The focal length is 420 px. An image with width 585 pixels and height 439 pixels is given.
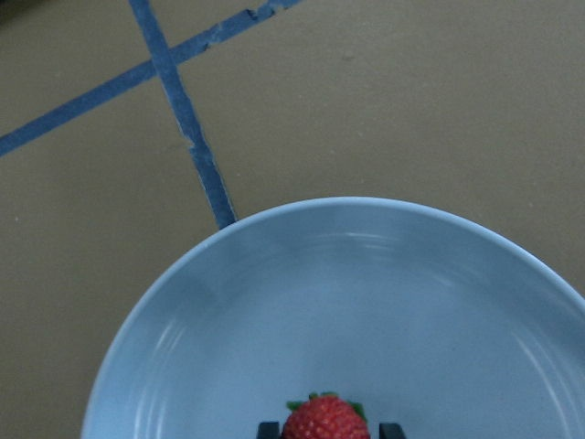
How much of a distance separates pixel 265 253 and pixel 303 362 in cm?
4.6

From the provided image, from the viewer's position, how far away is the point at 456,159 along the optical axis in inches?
6.86

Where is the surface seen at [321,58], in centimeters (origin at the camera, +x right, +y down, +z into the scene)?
(1.2, -7.2, 19.1)

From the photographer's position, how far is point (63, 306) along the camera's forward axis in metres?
0.195

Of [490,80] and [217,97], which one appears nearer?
[490,80]

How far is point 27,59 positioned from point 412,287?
0.724 feet

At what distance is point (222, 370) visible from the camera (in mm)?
172

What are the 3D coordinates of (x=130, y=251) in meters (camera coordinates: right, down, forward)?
(-0.075, 0.015, 0.194)

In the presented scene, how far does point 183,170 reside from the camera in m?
0.195

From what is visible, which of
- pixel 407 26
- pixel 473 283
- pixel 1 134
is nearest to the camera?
pixel 473 283

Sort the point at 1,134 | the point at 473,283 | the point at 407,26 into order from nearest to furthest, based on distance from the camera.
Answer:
1. the point at 473,283
2. the point at 407,26
3. the point at 1,134

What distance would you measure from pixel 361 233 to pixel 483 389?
0.237ft

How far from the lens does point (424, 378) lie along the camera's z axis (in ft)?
0.526

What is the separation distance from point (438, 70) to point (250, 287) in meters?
0.121

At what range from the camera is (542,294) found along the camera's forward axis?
14.3cm

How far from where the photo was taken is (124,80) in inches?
8.13

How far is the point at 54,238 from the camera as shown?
20.1 centimetres

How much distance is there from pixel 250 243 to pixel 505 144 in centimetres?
11.0

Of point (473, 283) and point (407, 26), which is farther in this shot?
point (407, 26)

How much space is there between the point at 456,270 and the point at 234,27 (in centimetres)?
14.7

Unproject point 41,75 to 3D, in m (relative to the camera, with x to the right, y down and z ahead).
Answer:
(-0.129, -0.073, 0.215)

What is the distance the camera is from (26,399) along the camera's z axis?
0.630ft
